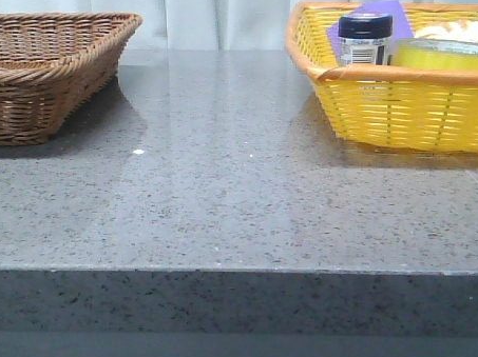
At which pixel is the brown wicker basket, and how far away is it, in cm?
(71, 53), 65.8 cm
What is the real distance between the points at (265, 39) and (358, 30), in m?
0.390
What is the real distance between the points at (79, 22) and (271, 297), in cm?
52.5
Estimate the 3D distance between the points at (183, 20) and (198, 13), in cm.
2.7
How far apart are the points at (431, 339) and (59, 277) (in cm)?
20.4
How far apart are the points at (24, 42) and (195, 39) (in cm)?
27.3
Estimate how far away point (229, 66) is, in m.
0.857
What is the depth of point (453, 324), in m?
0.260
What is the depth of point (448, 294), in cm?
25.4
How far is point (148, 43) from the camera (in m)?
0.837
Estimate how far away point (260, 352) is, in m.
0.295
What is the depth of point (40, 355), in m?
0.298
